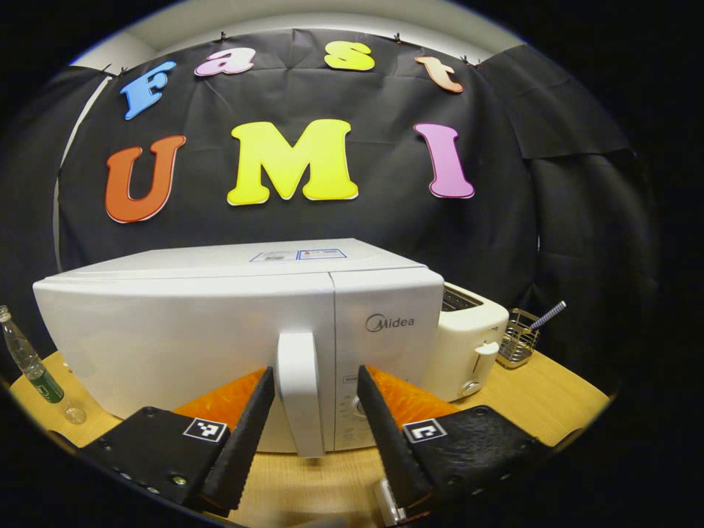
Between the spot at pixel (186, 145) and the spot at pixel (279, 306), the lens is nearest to the spot at pixel (279, 306).
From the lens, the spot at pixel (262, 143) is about 523 millimetres away.
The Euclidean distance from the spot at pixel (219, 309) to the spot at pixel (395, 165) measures 636 millimetres.
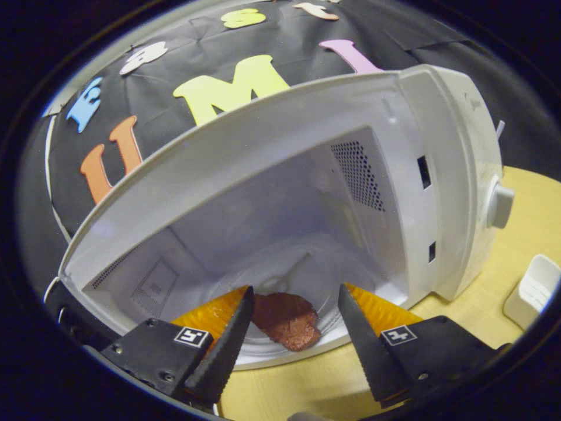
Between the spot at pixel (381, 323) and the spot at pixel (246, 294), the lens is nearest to the spot at pixel (381, 323).
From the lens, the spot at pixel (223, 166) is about 74 millimetres away.
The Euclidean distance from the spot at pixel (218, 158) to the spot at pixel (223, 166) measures 4 millimetres.
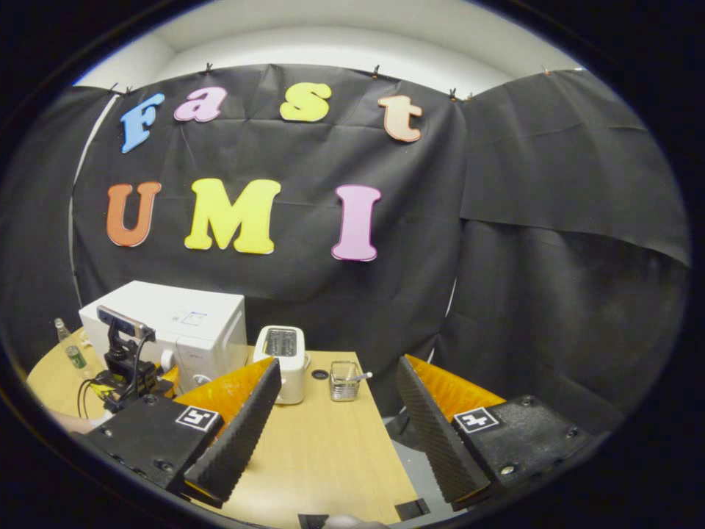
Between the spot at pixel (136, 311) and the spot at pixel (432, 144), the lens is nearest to the spot at pixel (136, 311).
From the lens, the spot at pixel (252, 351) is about 738 millimetres away.
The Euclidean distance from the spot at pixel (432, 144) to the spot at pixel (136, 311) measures 1223 millimetres.
